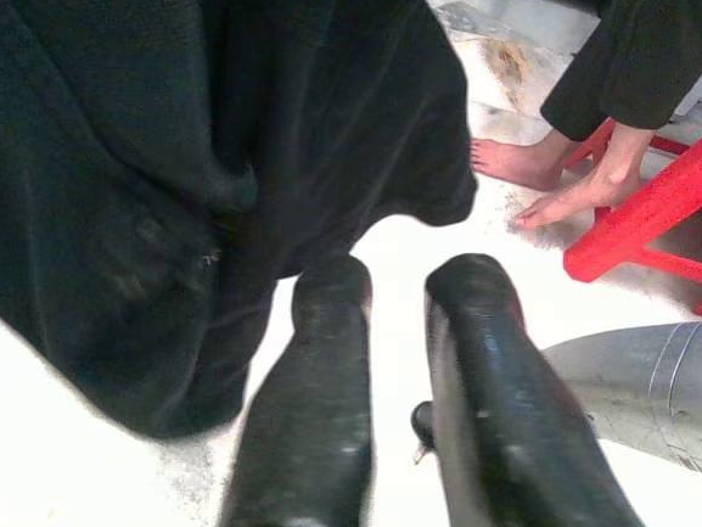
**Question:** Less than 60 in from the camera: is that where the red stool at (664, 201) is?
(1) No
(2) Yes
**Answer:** (2)

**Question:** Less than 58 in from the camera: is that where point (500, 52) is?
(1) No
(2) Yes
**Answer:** (2)

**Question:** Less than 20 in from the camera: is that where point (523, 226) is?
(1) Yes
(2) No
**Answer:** (2)

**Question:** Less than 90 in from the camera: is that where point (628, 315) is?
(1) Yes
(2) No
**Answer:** (1)

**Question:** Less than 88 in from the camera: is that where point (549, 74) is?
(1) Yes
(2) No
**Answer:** (1)

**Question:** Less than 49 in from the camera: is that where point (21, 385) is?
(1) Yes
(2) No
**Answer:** (1)

